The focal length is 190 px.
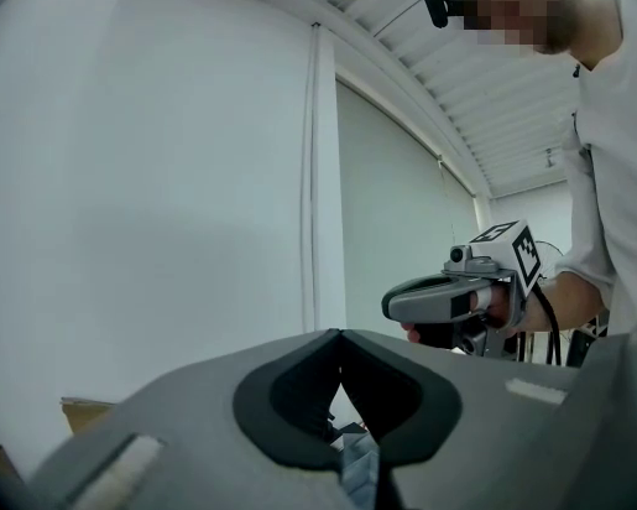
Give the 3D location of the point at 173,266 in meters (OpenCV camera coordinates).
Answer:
(-0.298, 0.028, 0.339)

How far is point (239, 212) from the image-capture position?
43.0 centimetres

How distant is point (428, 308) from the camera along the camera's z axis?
142mm

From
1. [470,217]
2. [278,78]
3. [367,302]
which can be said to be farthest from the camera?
[470,217]

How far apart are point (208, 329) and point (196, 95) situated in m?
0.60

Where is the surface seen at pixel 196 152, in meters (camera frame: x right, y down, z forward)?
(-0.300, -0.240, 0.374)

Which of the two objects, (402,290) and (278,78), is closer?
(402,290)

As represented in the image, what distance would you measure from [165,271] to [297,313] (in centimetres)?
32.1

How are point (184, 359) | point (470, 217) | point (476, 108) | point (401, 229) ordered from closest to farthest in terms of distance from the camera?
point (184, 359) < point (401, 229) < point (476, 108) < point (470, 217)

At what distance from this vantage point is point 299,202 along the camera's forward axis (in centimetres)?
53.0

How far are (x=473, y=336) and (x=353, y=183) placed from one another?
35.44 inches

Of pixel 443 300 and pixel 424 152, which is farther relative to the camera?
pixel 424 152

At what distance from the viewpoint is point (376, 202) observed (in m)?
1.02

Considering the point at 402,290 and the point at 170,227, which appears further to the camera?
the point at 170,227

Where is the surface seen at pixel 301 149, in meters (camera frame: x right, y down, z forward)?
(-0.061, -0.342, 0.552)

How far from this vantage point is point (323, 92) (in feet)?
1.95

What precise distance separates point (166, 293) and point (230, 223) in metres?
0.21

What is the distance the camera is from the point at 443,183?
1.81 metres

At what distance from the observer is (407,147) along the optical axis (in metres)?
1.39

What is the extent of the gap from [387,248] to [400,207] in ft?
1.15

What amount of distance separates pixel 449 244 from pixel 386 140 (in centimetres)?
122.6

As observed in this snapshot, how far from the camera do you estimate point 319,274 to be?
0.50m

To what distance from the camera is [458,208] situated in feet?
6.67
